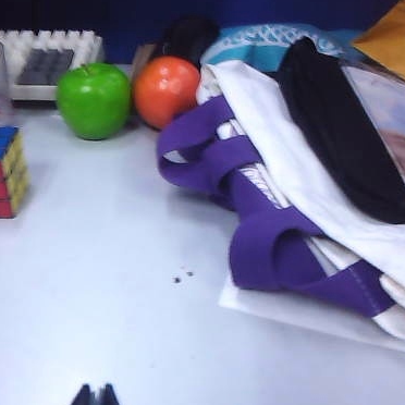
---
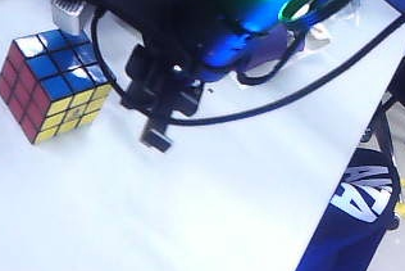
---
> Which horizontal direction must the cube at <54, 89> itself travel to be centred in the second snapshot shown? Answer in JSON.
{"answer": "right"}
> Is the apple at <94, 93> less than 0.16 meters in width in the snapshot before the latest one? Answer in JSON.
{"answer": true}
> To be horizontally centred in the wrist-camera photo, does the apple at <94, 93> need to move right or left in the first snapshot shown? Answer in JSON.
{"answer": "right"}
